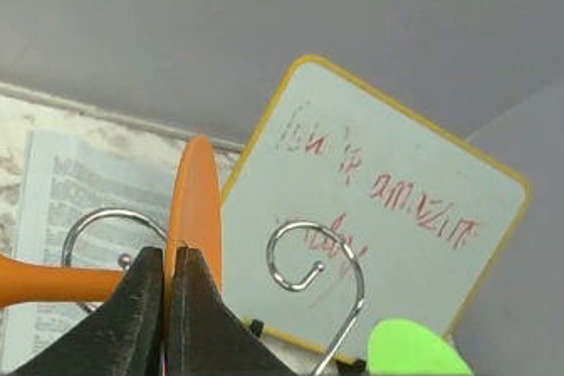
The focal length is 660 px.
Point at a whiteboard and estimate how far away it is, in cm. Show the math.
Location: (427, 208)
Opposite edges: (288, 339), (420, 117)
Apparent size = √((420 - 288)² + (339 - 117)²) = 258 px
Real size ≈ 27.7 cm
Depth = focal length × real size / apparent size = 660 × 27.7 / 258 = 70.9 cm
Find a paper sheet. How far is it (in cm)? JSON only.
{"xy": [73, 178], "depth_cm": 69.1}
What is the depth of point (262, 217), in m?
0.670
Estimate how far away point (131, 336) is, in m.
0.093
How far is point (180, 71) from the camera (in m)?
0.761
